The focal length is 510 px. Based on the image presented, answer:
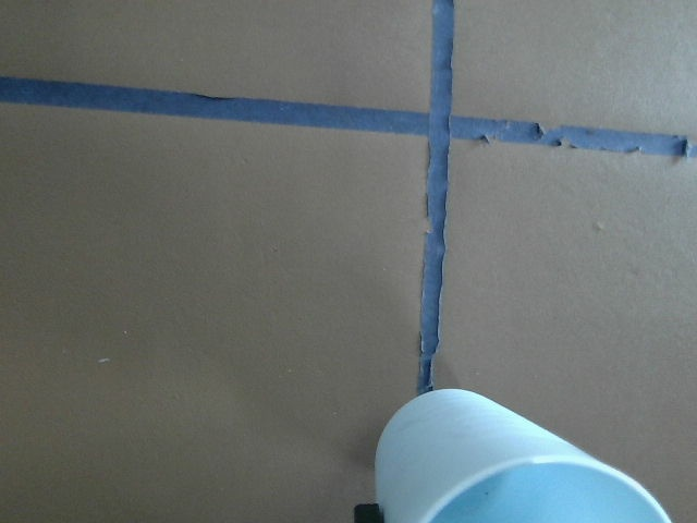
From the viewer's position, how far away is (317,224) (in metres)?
0.215

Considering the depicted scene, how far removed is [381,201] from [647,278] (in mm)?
135

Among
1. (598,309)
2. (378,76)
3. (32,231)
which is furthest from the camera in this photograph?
(598,309)

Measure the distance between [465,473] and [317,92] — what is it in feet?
0.513

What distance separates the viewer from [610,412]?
24.1cm

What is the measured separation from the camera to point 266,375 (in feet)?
0.697

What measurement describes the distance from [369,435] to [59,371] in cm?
12.9

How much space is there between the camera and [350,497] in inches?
8.65

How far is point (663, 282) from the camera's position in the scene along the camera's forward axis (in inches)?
9.60

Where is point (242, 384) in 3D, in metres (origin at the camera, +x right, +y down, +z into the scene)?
(-0.044, 0.050, 0.211)

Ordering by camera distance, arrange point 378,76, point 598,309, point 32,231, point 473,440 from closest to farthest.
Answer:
point 473,440, point 32,231, point 378,76, point 598,309

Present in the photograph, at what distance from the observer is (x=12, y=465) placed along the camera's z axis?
19.6cm

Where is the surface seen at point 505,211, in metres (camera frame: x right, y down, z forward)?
(0.071, -0.024, 0.229)

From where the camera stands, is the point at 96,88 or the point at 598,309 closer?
the point at 96,88

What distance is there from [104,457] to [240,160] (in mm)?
131

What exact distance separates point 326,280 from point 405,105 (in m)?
0.083

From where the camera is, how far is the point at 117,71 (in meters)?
0.199

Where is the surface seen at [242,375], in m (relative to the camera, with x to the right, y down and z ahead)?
(-0.044, 0.046, 0.211)

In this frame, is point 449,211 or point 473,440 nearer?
point 473,440

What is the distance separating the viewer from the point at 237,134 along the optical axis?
20.8 centimetres

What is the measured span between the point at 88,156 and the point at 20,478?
12.9 cm

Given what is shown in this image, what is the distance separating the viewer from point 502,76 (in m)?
0.227
